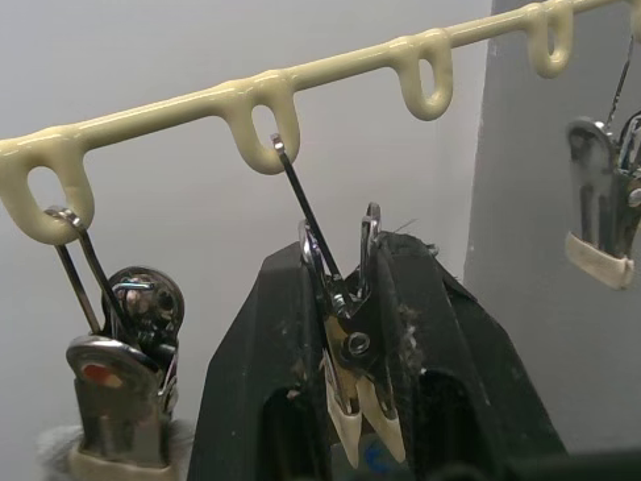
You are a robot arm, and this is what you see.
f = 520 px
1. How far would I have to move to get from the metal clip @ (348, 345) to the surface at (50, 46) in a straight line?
26.0 inches
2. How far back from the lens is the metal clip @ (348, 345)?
3.8 inches
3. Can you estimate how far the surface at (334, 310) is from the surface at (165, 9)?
25.5 inches
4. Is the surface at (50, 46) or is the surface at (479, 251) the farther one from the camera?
the surface at (479, 251)
